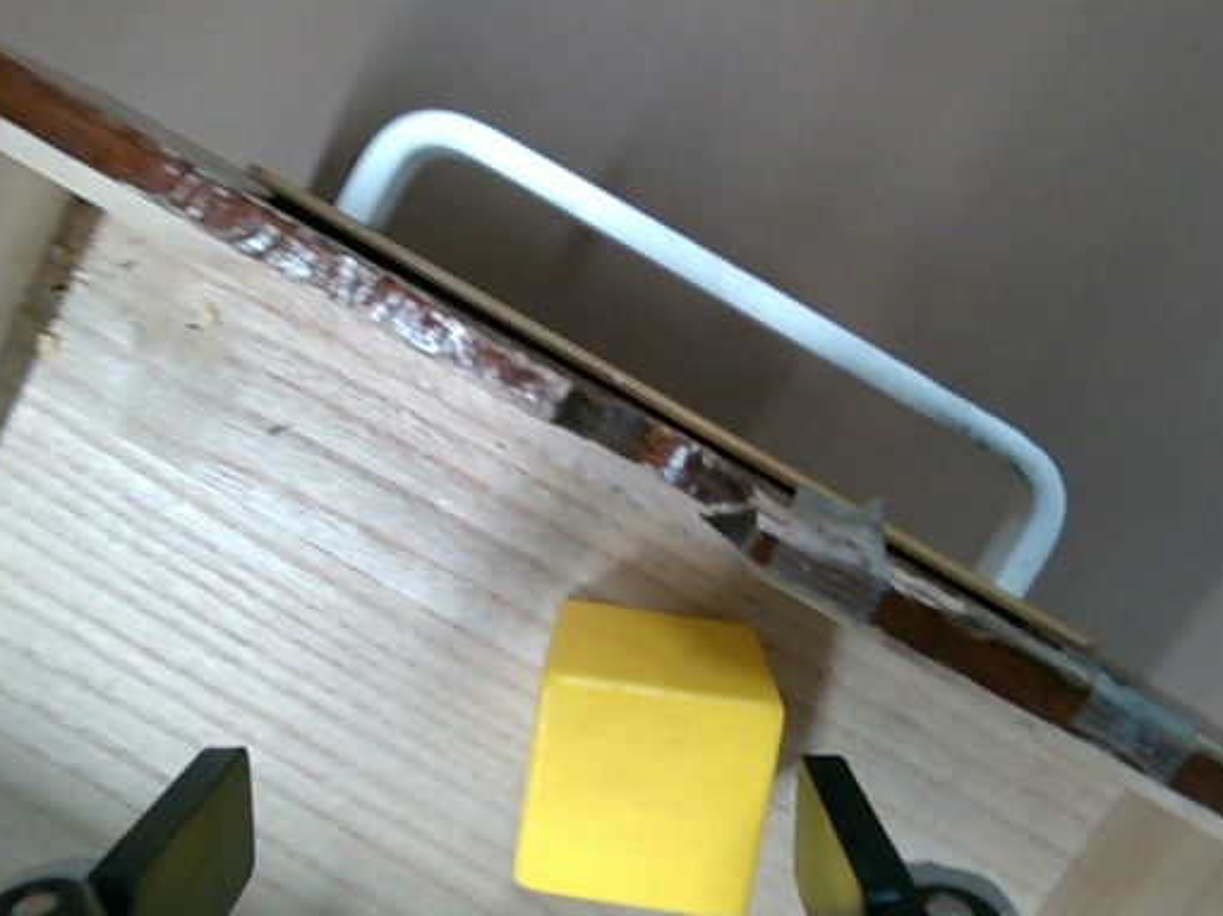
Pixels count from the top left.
**Question:** Estimate the distance from the camera to the yellow block. In centimeters, please. Digits only.
**Answer:** 18.6

**Question:** To grasp the yellow block, what opening width is needed? In centimeters, please. Digits only.
**Answer:** 4.8

